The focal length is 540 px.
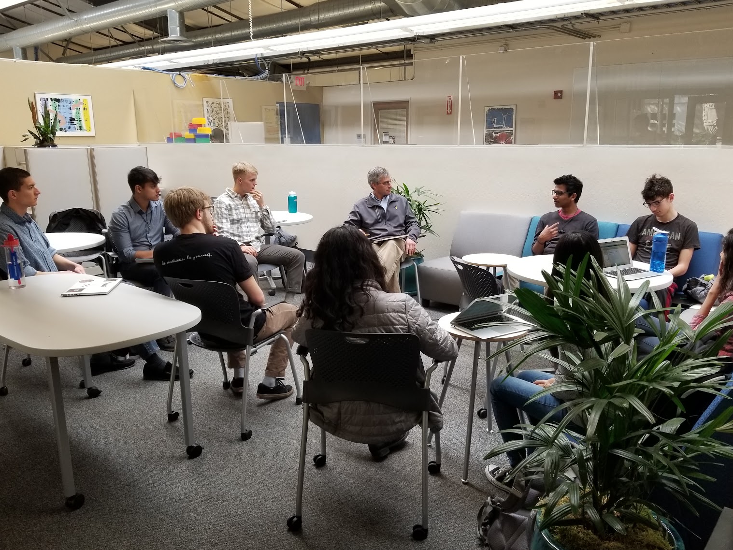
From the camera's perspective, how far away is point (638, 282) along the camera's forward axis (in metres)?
2.88

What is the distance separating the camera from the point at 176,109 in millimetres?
7832

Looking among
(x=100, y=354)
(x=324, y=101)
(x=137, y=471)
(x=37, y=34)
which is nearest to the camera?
(x=137, y=471)

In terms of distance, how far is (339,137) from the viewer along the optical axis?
6095 millimetres

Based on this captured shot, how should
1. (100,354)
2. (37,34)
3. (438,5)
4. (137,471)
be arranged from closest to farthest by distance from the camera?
(137,471) → (100,354) → (438,5) → (37,34)

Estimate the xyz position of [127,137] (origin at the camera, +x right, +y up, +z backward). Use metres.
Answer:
(-3.51, 2.02, -7.93)

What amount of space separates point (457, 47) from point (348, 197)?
13.0ft

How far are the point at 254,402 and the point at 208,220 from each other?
1.12m

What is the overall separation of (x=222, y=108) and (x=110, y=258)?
3985mm

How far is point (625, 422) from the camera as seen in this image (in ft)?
3.95

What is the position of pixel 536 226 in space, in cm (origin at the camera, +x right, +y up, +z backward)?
(138, 39, -437)

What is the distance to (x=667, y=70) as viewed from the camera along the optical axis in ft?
14.2

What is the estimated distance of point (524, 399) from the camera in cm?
197

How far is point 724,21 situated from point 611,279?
548cm

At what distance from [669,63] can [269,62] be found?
266 inches

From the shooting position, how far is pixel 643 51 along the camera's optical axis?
4.23m

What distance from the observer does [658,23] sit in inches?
253

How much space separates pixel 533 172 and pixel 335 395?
3.32 metres

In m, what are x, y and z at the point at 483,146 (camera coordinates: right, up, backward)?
(1.06, 1.17, -4.89)

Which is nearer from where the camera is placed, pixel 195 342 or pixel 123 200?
pixel 195 342

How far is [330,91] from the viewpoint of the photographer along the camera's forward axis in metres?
6.21

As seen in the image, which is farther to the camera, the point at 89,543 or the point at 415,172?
the point at 415,172
